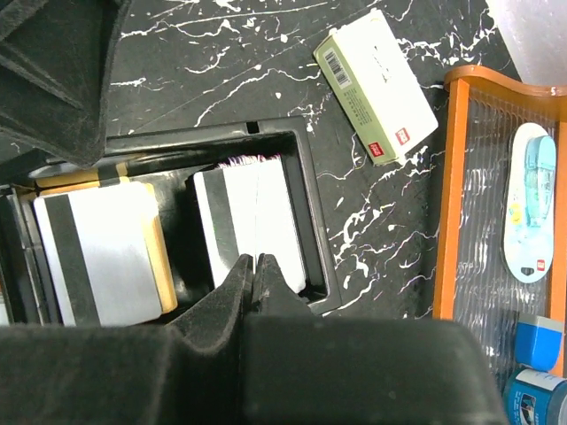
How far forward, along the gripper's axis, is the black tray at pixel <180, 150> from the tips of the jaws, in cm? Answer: 8
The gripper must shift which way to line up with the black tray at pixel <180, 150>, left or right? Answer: left
